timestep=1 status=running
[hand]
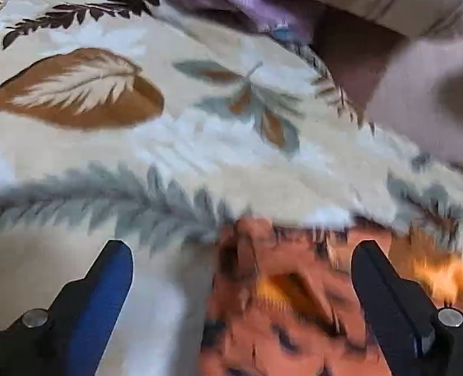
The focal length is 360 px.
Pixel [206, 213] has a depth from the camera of eleven inches.
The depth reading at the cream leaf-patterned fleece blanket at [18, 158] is nine inches.
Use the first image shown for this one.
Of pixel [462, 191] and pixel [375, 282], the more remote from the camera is pixel [462, 191].
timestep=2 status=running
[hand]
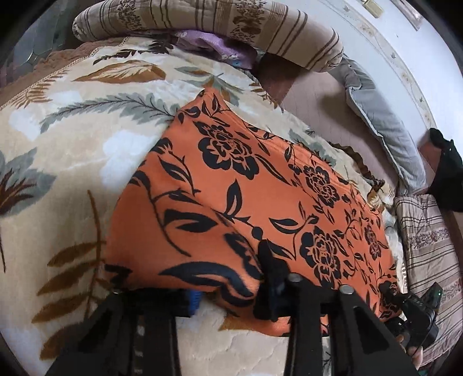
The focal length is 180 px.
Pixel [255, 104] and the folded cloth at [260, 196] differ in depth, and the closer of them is the folded cloth at [260, 196].
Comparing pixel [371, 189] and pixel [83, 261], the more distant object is pixel [371, 189].
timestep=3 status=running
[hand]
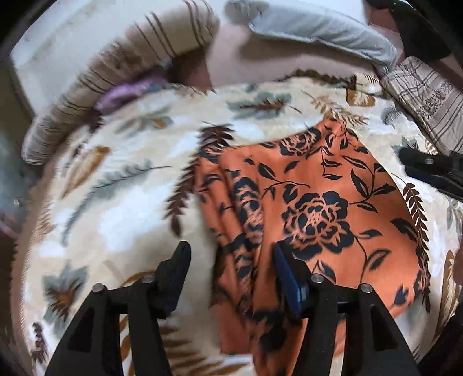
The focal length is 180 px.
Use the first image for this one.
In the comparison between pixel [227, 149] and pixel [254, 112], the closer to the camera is pixel [227, 149].
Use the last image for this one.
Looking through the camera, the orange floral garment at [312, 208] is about six inches away.
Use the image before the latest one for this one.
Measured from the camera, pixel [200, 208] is four inches away.
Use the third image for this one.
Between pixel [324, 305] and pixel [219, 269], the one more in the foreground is pixel [324, 305].
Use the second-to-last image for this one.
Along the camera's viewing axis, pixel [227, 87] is twelve inches out.
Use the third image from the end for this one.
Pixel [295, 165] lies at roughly fourteen inches from the camera.
